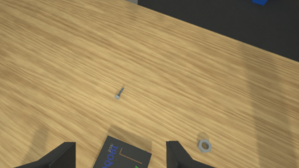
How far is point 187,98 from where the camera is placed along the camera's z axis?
17.15 inches

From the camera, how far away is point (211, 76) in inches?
18.76

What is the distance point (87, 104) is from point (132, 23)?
0.33 m

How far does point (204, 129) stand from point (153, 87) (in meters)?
0.16

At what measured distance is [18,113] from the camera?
0.38 m

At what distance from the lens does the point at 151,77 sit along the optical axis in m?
0.46

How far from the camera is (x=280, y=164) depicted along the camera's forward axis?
376 millimetres

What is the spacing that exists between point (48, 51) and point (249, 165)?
0.61 meters

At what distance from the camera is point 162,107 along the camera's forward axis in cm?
41.8

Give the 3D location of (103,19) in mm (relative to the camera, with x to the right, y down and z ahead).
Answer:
(-171, -239, 567)

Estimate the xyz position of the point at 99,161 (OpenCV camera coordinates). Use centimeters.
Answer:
(-10.4, 15.9, 32.7)

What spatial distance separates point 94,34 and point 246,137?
524mm

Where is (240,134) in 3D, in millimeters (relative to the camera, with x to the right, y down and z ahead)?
(216, 119, 401)

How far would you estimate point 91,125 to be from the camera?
38.1 centimetres

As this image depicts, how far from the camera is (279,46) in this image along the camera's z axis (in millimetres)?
1871

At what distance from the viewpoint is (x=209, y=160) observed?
36.7 centimetres
